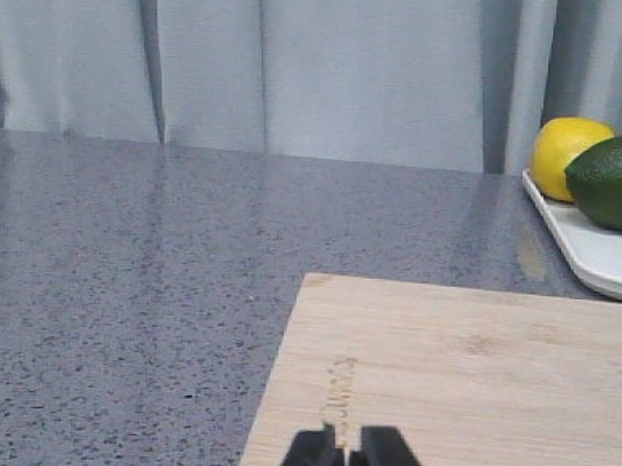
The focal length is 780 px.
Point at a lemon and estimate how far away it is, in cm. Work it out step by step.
Location: (563, 136)
Edge pixels: (540, 189), (585, 119)
Apparent size = √((585 − 540)² + (189 − 119)²) = 83 px
Physical size ≈ 5.9 cm
Depth = focal length × physical size ÷ apparent size = 780 × 5.9 ÷ 83 = 55.4 cm
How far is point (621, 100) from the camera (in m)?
0.68
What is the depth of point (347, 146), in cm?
67.1
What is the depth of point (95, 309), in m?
0.36
